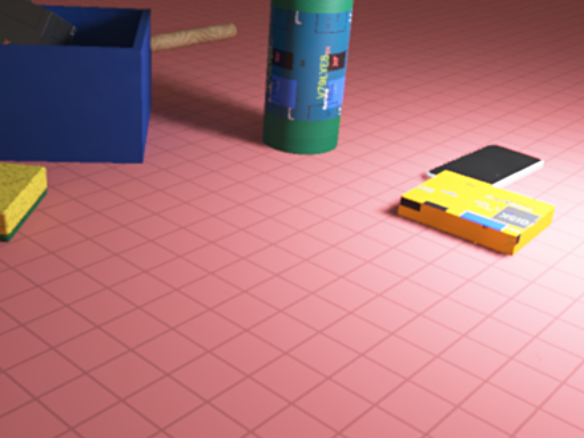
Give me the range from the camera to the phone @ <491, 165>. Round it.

85 cm

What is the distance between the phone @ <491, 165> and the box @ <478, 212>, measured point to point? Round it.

16 cm

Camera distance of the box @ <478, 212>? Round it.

71 cm

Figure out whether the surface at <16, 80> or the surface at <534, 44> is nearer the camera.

The surface at <16, 80>

